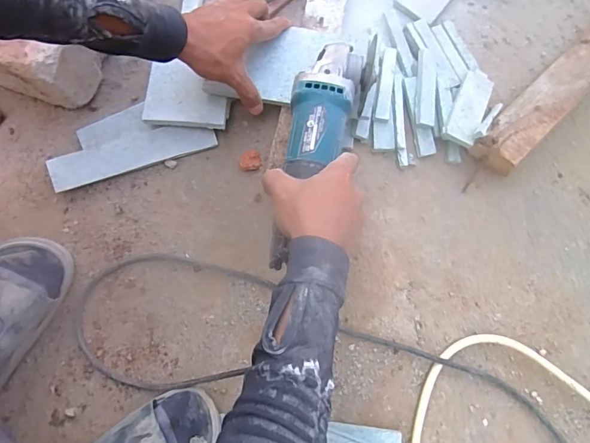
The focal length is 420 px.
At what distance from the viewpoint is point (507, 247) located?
1.671ft

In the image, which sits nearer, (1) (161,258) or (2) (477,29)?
(1) (161,258)

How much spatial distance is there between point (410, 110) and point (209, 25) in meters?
0.26

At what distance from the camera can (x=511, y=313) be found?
0.49 meters

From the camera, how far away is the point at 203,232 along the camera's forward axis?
51.0cm

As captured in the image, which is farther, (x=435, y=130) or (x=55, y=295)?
(x=435, y=130)

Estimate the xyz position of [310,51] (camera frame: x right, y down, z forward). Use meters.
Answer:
(0.018, -0.205, 0.505)

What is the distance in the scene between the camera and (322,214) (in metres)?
0.34

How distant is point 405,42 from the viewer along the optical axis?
0.56 meters

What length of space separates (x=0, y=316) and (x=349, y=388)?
38.2cm

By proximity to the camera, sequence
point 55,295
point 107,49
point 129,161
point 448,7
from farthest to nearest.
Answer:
point 448,7 > point 129,161 > point 55,295 > point 107,49

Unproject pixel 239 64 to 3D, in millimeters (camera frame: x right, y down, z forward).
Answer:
(-59, -166, 443)

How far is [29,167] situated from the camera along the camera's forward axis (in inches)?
20.90

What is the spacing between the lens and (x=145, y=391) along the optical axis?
0.47 m

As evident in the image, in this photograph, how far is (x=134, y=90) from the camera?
0.55m

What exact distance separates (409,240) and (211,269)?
0.787ft

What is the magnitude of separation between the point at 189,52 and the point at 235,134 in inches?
5.83

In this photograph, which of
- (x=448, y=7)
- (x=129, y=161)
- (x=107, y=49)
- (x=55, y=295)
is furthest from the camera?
(x=448, y=7)

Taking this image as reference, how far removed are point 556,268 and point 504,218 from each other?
8.4cm

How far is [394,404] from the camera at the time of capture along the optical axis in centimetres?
47.0

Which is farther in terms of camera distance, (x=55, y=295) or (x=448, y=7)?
(x=448, y=7)

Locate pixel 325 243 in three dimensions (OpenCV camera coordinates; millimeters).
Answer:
(24, 17, 323)

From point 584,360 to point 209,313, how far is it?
0.44 m
